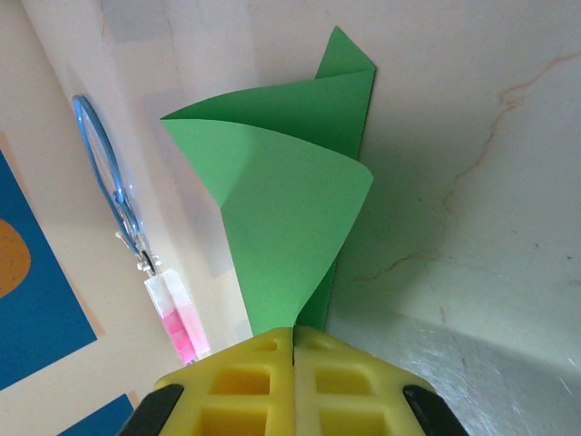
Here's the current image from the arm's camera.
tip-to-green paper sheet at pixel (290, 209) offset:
0.1 cm to the left, then 2.6 cm up, then 2.9 cm forward.
